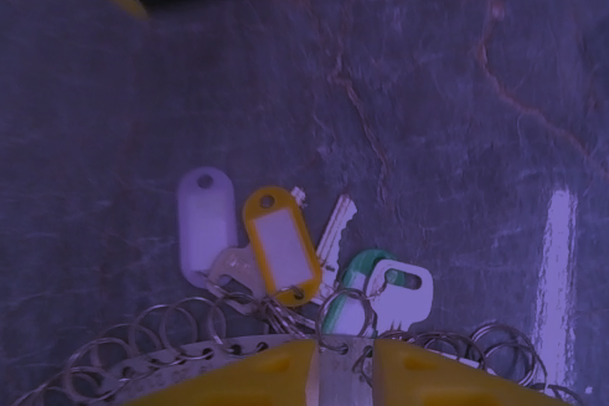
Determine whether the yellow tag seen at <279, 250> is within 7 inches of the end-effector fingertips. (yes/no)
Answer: Yes
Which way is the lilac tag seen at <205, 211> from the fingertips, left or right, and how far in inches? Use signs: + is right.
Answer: -2.2
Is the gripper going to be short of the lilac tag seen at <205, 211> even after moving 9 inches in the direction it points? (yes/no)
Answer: No
